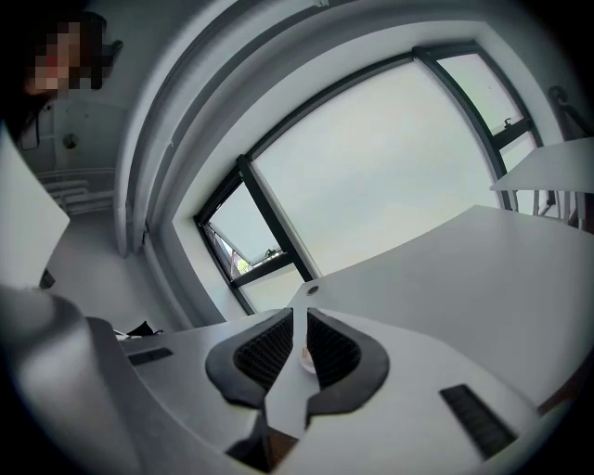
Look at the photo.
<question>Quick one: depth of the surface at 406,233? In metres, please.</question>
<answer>0.800</answer>
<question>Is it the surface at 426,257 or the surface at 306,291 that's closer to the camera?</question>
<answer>surface at 426,257</answer>
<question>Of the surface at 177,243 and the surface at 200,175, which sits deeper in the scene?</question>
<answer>surface at 177,243</answer>
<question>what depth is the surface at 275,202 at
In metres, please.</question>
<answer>1.055</answer>
